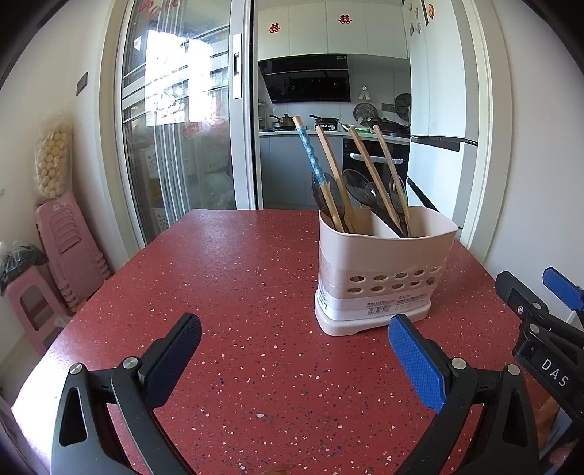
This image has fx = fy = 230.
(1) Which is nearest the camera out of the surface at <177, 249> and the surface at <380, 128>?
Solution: The surface at <177, 249>.
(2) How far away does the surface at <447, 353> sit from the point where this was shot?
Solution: Roughly 20.0 cm.
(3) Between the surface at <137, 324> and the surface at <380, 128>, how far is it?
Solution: approx 206.1 cm
